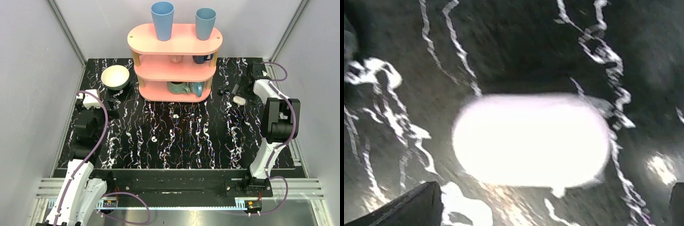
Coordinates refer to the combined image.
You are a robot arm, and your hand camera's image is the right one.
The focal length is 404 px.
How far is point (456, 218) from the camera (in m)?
0.207
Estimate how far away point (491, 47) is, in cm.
17.6
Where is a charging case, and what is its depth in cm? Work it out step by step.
Location: (531, 141)
Endpoints: (452, 144), (610, 144)
Size in the image = 610 − 452 = 158 px
Physical size ≈ 6.8 cm
Depth = focal length × physical size / size in the image = 404 × 6.8 / 158 = 17.4 cm
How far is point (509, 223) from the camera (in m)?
0.206
